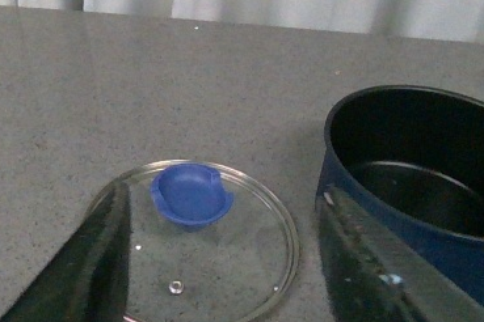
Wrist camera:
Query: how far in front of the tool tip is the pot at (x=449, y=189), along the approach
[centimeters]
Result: About 27.3 centimeters
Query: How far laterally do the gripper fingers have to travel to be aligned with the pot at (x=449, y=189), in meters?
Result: Right: 0.232 meters
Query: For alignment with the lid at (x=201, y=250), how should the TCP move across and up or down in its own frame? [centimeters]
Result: Right: 1.3 centimeters, down: 23.0 centimeters
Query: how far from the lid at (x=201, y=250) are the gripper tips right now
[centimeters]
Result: About 30.9 centimeters
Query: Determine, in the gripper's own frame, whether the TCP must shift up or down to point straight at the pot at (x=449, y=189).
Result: Down
